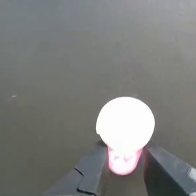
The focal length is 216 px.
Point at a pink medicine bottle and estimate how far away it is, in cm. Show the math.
Location: (124, 125)
Edge pixels: (96, 121), (145, 145)
Size in pixels = √((145 - 96)² + (145 - 121)²) = 55 px
Actual size ≈ 2.4 cm
Depth = focal length × actual size / size in pixels = 216 × 2.4 / 55 = 9.4 cm
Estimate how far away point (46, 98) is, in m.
0.172
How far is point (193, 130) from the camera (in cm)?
15.6
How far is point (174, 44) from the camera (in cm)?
16.6
